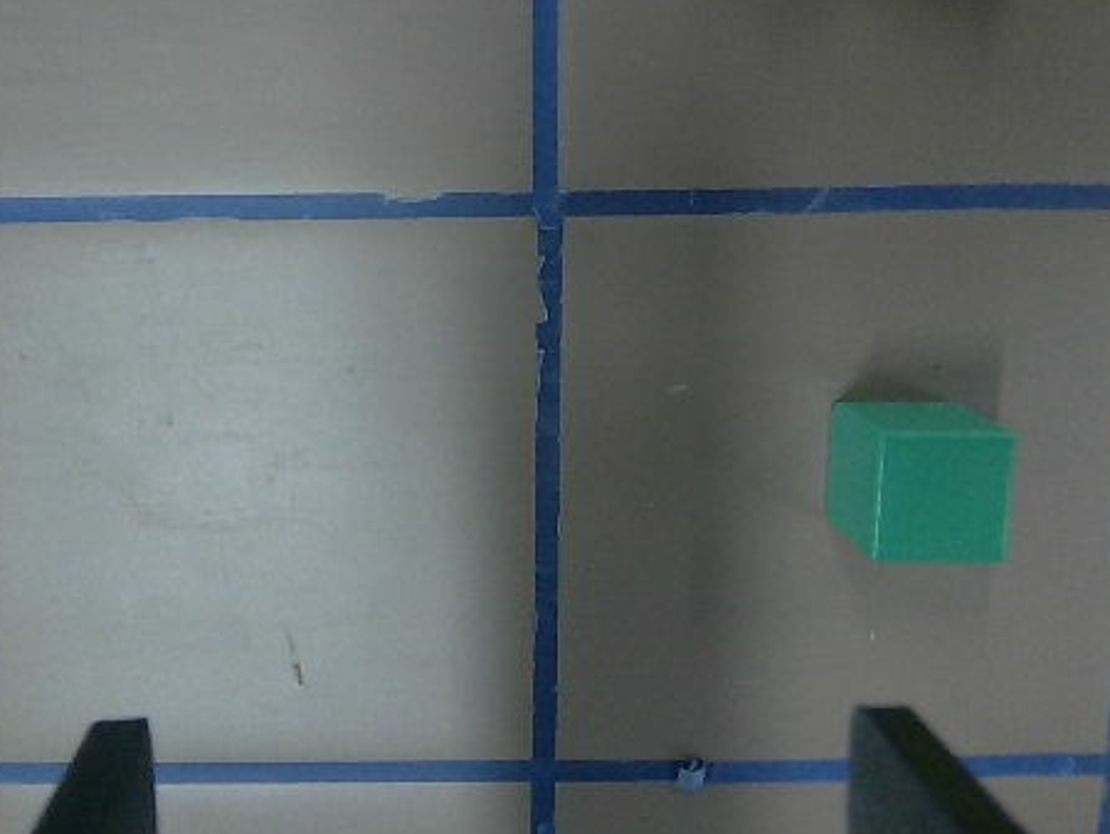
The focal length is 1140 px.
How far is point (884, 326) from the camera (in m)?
0.448
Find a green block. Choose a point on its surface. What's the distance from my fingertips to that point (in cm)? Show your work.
Where the fingertips would meet: pixel (492, 738), depth ~ 16.0 cm
Green block: pixel (921, 470), depth ~ 40.5 cm
Forward = object depth - fingertip depth = 40.5 - 16.0 = 24.5 cm
Right of the fingertips ~ 17.1 cm
Down from the fingertips ~ -0.7 cm
Distance = sqrt(forward**2 + right**2 + down**2) = sqrt(24.5**2 + 17.1**2 + (-0.7)**2) = 29.9 cm
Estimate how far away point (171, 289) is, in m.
0.449
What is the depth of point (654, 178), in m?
0.440
